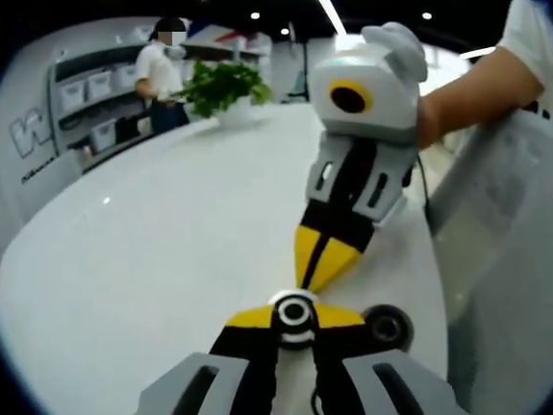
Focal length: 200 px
Which is farther away in this picture, the spot at column 291, row 131 or the spot at column 306, row 116? Answer in a sentence.
That would be the spot at column 306, row 116.

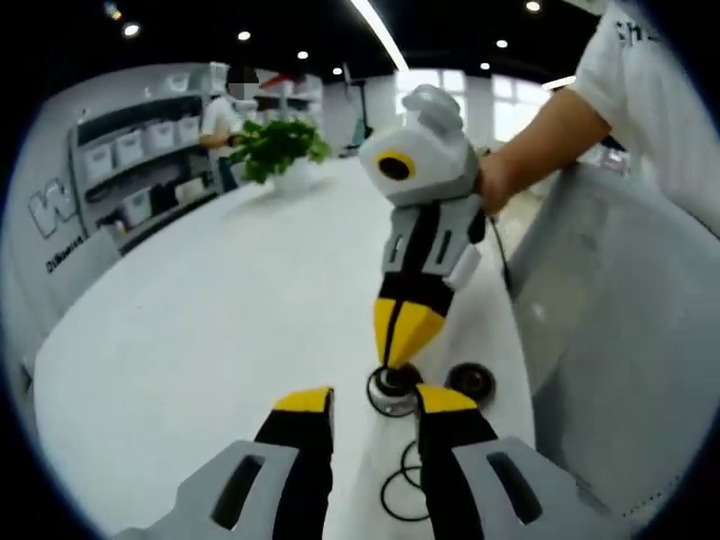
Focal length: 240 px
Which is farther away in this picture, the leafy plant at column 276, row 145 or the spot at column 414, row 110? Answer in a sentence.
That would be the leafy plant at column 276, row 145.

